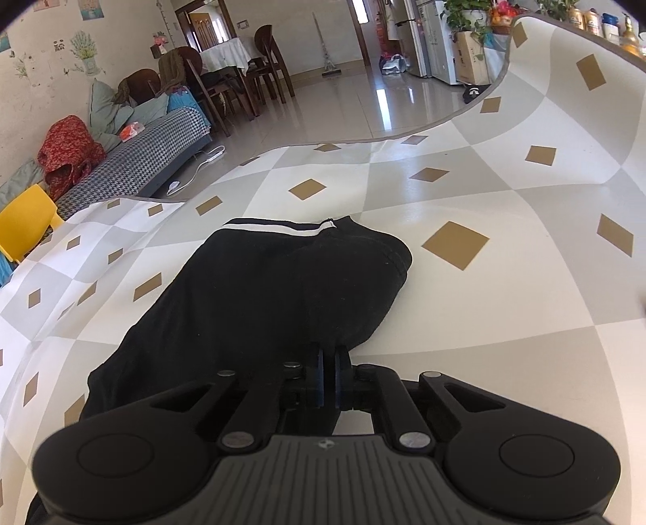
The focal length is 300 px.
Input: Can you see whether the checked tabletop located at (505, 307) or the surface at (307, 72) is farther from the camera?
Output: surface at (307, 72)
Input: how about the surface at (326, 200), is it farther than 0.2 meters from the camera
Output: yes
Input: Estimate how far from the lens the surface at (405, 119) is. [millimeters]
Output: 1469
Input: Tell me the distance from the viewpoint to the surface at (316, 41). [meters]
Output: 3.410
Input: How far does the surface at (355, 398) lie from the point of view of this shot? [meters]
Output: 0.094
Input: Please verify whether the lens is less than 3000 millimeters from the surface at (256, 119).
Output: yes
